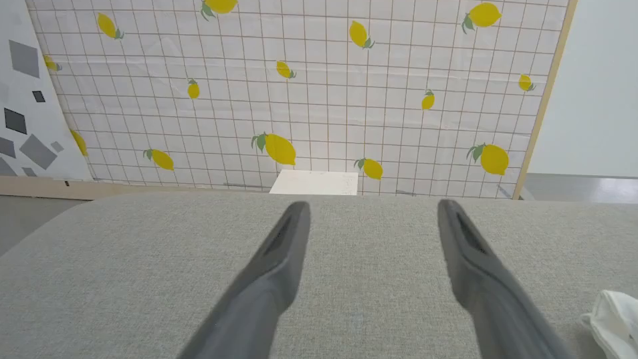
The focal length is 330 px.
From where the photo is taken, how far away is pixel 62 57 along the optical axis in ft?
2.93

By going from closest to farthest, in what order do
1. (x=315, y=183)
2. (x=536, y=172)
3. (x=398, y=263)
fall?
(x=398, y=263) < (x=315, y=183) < (x=536, y=172)

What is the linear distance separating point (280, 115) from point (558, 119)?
0.86 metres

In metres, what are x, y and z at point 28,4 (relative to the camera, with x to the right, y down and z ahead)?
(-0.690, -0.417, 0.837)

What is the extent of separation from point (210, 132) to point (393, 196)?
67.9cm

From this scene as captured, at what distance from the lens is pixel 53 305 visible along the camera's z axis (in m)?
0.28

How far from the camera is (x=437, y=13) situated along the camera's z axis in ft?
2.39

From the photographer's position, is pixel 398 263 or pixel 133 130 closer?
pixel 398 263

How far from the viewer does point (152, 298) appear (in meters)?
0.28

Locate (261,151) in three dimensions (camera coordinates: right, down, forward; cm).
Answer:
(-16.3, -8.0, 95.8)

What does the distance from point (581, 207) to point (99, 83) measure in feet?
3.56

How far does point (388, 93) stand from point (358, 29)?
165mm

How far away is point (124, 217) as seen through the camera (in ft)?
1.34

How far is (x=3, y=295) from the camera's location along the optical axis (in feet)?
0.98

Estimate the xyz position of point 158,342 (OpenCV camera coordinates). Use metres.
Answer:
(-0.113, 0.115, 0.241)

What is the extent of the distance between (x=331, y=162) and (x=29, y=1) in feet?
2.69

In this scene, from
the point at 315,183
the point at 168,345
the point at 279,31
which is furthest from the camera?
the point at 315,183

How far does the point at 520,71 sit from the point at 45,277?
93.0 cm

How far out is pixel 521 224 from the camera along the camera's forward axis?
13.53 inches

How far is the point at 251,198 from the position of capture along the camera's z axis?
1.405ft

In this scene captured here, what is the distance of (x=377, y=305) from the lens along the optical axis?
0.25m

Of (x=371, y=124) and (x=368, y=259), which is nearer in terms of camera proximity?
(x=368, y=259)

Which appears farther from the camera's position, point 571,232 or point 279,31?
point 279,31
